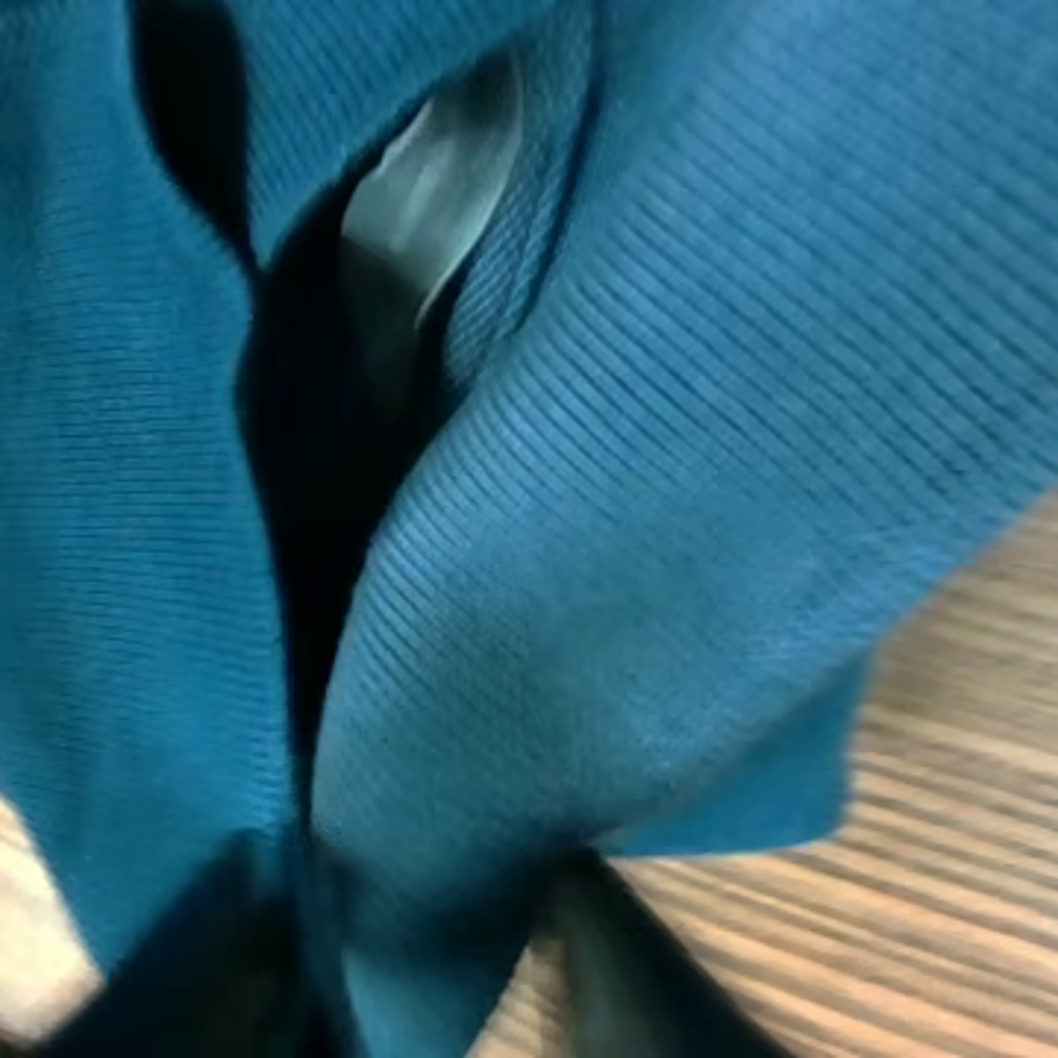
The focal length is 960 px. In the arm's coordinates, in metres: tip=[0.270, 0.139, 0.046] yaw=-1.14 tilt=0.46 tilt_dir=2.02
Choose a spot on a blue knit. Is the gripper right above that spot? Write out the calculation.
Blue knit: at (589, 671)
Spot straight below the gripper: (423, 876)
Error right in the picture ≈ 0.012 m
Error up in the picture ≈ 0.024 m
Picture right, in the arm's axes = (cos(yaw), sin(yaw)) = (cos(-1.14), sin(-1.14)) = (0.418, -0.909)
Picture up, in the arm's axes = (-sin(yaw), cos(yaw)) = (0.909, 0.418)
Move = error right × picture right + error up × picture up = 0.012 × (0.418, -0.909) + 0.024 × (0.909, 0.418) = (0.027, -0.001) m
Goal = tip + move = (0.270, 0.139) + (0.027, -0.001) = (0.297, 0.138) m
Length of the move = √(0.027² + (-0.001)²) = 0.027 m
Lined up (within 0.02 m)? 0.027 ≥ 0.02, so no
